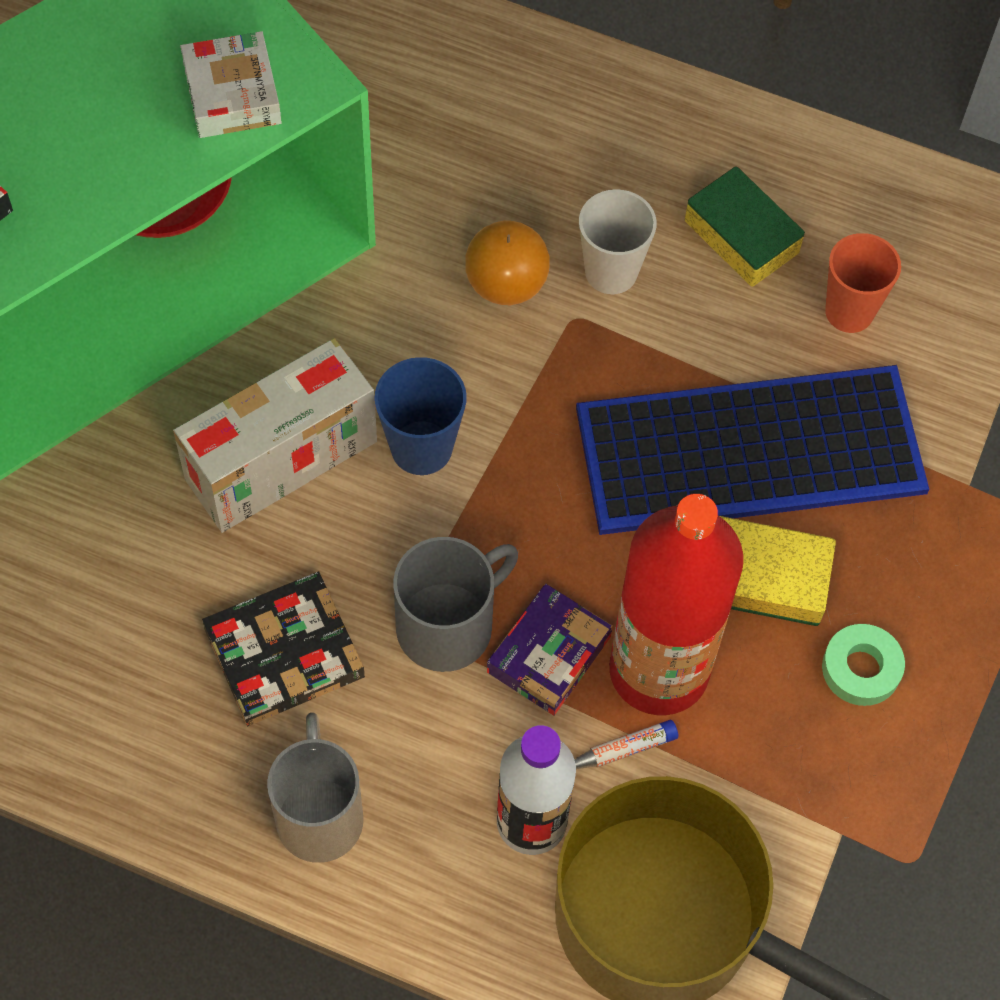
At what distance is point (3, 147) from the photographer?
180.6 centimetres

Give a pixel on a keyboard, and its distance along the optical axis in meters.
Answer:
(752, 447), 1.952 meters

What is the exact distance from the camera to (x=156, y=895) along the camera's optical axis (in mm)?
2689

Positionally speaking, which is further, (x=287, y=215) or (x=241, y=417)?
(x=287, y=215)

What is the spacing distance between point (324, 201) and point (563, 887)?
0.706 m

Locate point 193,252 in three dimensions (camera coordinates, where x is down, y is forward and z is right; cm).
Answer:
(-23.4, 204.2, -29.0)

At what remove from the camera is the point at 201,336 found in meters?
2.002

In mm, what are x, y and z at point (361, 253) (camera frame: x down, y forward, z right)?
(-234, 2053, -132)

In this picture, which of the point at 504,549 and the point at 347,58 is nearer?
the point at 504,549

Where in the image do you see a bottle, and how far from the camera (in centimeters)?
(674, 606), 164.6 centimeters

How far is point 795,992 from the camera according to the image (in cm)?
265.4

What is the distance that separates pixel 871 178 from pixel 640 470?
405 mm

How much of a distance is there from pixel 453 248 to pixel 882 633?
1.805ft

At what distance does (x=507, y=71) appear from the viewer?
2.152m

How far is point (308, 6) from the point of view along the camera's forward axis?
7.158 ft

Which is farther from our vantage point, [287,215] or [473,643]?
[287,215]

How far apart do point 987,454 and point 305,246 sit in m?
1.287

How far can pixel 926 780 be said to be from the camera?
183.5cm

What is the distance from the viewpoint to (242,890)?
178.0 centimetres
